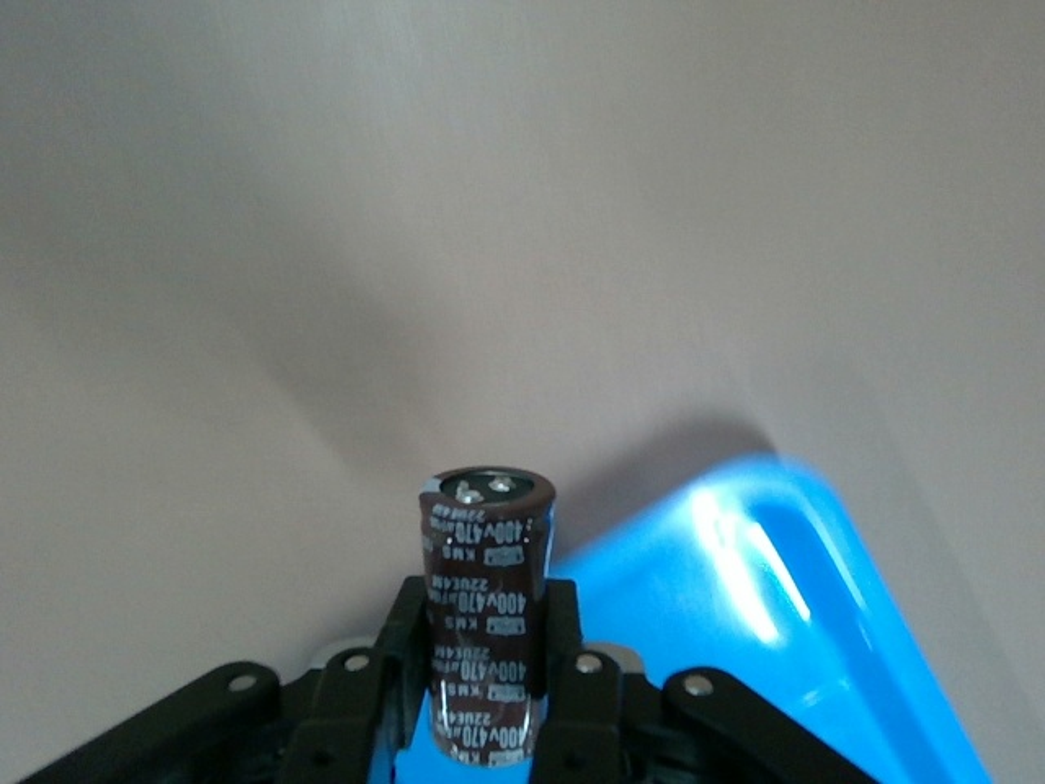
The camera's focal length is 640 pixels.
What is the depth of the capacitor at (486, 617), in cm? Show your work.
True span ≈ 2.5 cm
Edge pixels: (428, 617), (544, 617)
Span in the image = 544 − 428 = 116 px
Depth = focal length × true span / span in the image = 640 × 2.5 / 116 = 13.8 cm
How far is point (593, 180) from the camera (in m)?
0.23
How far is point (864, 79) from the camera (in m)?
0.23
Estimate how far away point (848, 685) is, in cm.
27.2
